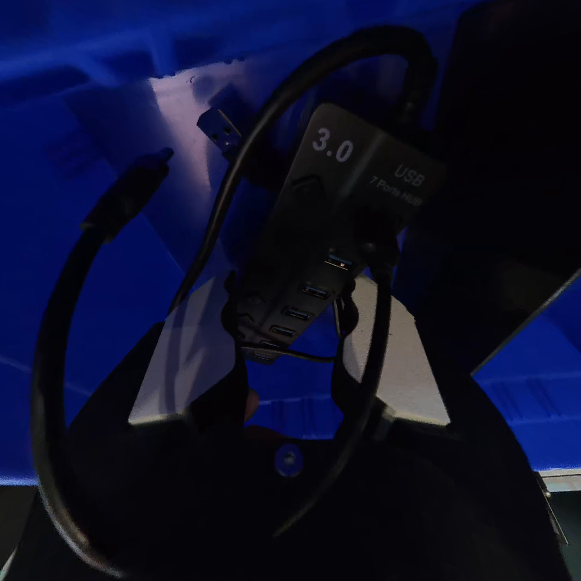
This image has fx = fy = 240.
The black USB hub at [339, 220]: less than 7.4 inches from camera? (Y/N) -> Y
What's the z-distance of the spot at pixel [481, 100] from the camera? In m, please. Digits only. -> 0.069
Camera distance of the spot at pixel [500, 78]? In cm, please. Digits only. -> 6.3
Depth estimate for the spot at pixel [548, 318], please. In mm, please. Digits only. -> 189
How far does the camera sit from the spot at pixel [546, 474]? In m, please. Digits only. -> 3.259
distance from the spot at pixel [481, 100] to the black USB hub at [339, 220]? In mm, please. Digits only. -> 50
